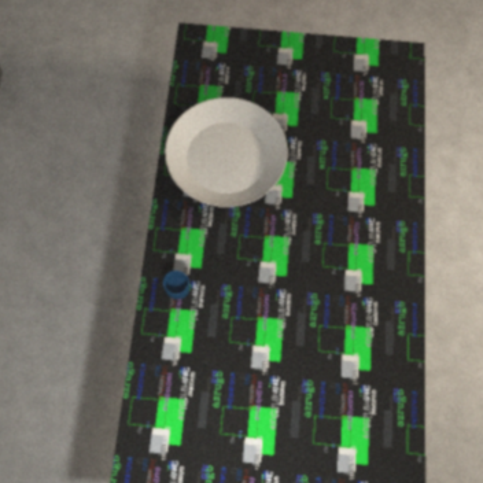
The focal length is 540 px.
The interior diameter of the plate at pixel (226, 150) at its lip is 27 cm.
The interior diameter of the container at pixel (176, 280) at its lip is 5 cm.
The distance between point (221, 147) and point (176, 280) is 34 cm.
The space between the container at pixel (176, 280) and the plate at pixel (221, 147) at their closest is 16 cm.
